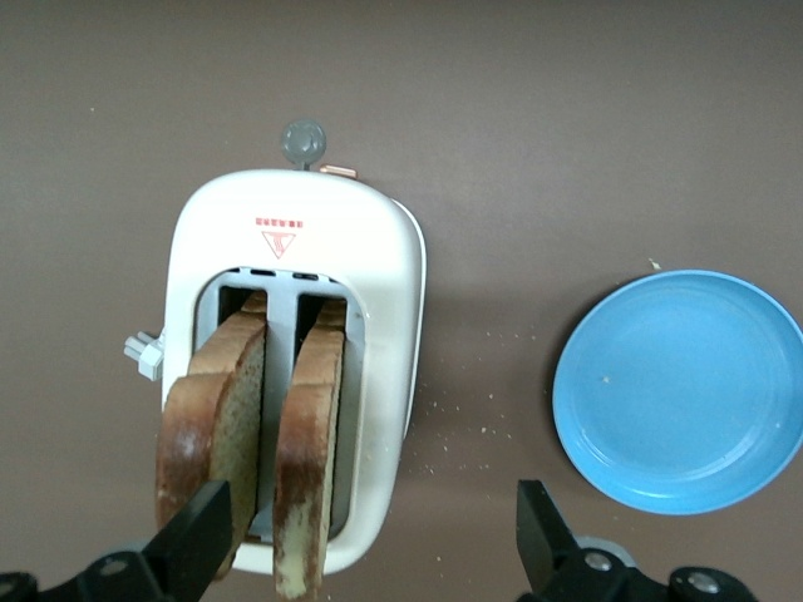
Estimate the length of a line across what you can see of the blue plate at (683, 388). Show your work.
Physical size ≈ 19.9 cm
Opposite edges: (677, 271), (677, 514)
Size in the image = 514 − 271 = 243 px
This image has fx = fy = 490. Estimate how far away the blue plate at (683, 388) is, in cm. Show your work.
Depth = focal length × physical size / size in the image = 490 × 19.9 / 243 = 40.1 cm
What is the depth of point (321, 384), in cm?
19.7
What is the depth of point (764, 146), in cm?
37.2
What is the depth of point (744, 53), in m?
0.364
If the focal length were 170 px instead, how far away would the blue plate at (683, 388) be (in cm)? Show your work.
Depth = focal length × physical size / size in the image = 170 × 19.9 / 243 = 13.9 cm
